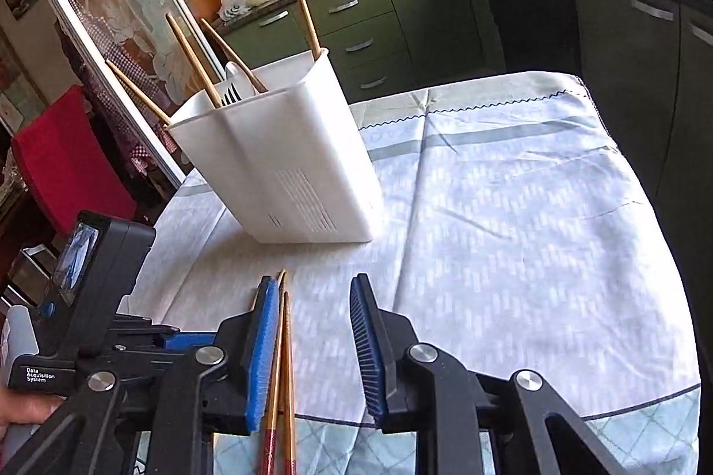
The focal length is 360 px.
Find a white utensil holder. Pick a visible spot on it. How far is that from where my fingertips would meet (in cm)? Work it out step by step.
Where the fingertips would meet: pixel (310, 301), depth ≈ 12.9 cm
White utensil holder: pixel (283, 157), depth ≈ 25.8 cm
Forward = object depth - fingertip depth = 25.8 - 12.9 = 12.9 cm
Right of the fingertips ≈ -1.9 cm
Down from the fingertips ≈ -7.0 cm
Total distance = √(forward² + right² + down²) = √(12.9² + (-1.9)² + (-7.0)²) = 14.8 cm
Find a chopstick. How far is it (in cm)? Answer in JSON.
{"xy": [315, 48], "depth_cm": 24.0}
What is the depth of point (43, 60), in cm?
212.6
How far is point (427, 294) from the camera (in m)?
0.243
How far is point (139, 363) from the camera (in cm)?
15.8
